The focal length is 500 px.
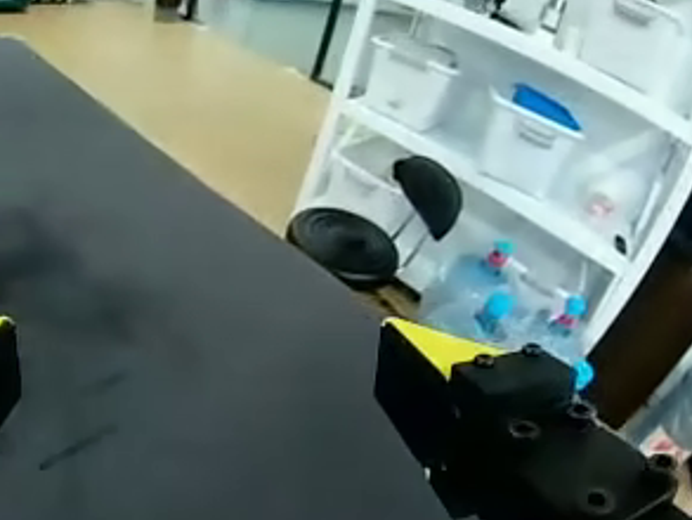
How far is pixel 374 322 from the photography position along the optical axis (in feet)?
1.542

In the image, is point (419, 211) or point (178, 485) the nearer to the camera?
point (178, 485)

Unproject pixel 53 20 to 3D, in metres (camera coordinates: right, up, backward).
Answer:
(-2.225, 1.823, -3.047)

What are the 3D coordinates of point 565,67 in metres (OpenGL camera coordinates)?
(0.620, 0.467, -1.190)

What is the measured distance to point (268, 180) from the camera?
7.149ft

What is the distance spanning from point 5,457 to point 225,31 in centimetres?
411.6

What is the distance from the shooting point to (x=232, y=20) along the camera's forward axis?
3666 mm

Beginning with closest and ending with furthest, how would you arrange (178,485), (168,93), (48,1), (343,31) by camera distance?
(178,485) < (168,93) < (343,31) < (48,1)

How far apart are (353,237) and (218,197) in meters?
0.804

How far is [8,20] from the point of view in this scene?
109.04 inches

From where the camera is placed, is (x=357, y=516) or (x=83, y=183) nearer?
(x=357, y=516)

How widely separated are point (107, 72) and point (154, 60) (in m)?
0.456

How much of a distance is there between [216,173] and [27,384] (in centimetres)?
187.7

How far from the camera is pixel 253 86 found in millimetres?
3097

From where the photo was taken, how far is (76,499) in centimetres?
23.7

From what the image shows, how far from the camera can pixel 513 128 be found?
130.2 cm

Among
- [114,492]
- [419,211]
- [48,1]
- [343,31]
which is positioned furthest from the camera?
[48,1]

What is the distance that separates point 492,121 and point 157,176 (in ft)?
3.430

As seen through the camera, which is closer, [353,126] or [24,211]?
[24,211]

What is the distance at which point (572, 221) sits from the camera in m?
1.345

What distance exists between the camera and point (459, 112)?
1738 mm

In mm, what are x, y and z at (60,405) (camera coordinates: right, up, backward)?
(-176, -104, -279)

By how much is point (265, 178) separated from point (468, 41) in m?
1.065
